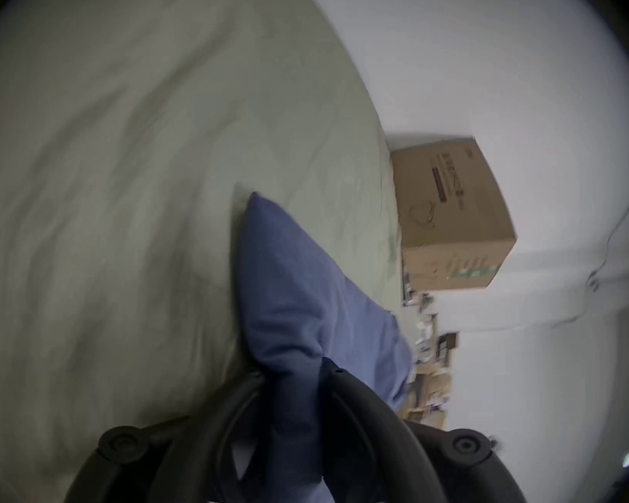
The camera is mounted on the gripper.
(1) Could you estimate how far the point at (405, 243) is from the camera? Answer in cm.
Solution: 81.1
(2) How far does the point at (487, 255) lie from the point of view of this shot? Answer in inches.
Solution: 28.4
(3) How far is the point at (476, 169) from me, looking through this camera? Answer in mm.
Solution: 793
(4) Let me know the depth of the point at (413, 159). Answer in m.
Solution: 0.981
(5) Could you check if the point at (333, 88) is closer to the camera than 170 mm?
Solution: Nope.
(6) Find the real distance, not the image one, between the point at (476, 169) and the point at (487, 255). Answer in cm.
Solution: 39.9
